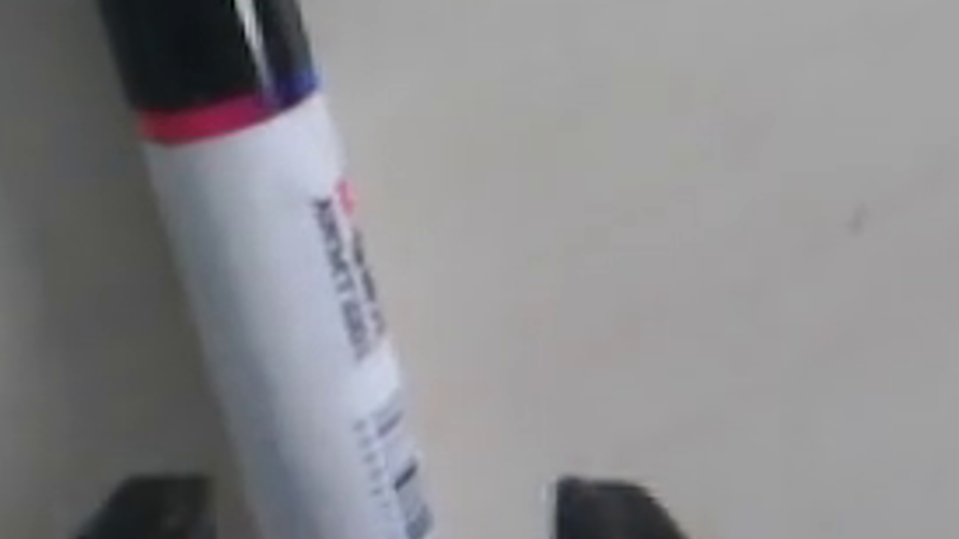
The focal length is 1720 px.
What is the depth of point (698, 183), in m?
0.14
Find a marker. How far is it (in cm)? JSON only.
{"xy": [215, 19], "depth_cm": 12.2}
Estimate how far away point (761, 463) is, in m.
0.15
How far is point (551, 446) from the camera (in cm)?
14.8
